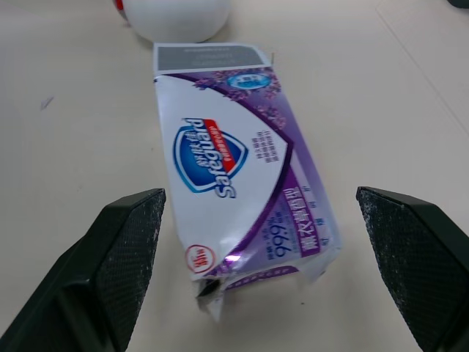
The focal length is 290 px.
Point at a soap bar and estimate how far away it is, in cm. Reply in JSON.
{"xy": [254, 216], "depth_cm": 9.9}
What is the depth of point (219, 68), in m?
0.141
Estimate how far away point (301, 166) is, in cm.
11.3
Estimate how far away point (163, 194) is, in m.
0.110
